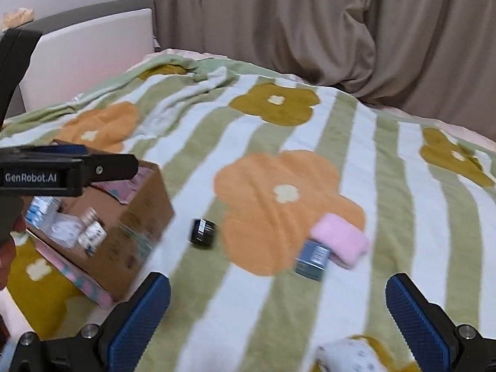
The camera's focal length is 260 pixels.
Between the white pouch and the small black jar, the one that lies farther from the camera is the small black jar.
The width of the blue box is 0.039m.
The direct distance between the white pouch @ (354, 364) and the small black jar @ (203, 231) works out to 0.259m.
